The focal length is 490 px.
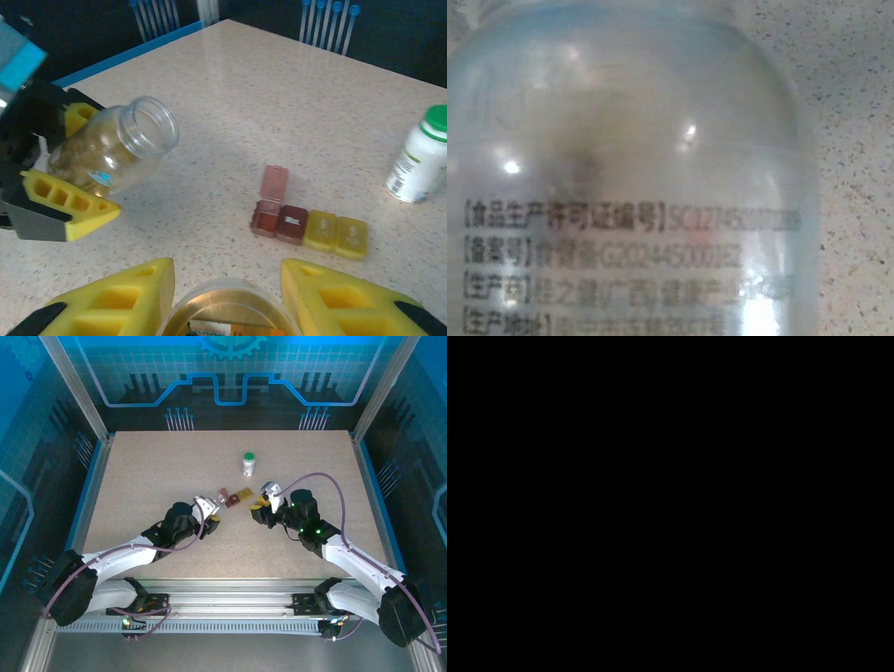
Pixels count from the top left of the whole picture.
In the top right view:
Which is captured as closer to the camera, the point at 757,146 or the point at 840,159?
the point at 757,146

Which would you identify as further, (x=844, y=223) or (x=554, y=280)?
(x=844, y=223)

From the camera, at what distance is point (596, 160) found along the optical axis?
0.151 feet

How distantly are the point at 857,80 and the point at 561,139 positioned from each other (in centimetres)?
30.8

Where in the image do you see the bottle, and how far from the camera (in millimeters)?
(605, 227), 45 millimeters

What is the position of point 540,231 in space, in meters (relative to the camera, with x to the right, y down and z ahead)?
(-0.012, 0.006, 0.044)

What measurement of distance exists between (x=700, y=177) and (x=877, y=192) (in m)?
0.242

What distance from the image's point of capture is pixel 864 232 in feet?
0.832

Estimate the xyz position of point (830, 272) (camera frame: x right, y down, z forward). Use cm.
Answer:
(7.5, 5.0, 23.9)

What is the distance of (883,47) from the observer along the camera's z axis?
34.4 centimetres

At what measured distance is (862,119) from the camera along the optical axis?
0.994ft

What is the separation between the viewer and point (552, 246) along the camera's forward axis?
0.044 metres

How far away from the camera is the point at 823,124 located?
11.80 inches

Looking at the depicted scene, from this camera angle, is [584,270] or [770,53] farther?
[770,53]

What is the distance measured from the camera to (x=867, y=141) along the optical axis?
0.292m

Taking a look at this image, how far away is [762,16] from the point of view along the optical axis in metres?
0.366
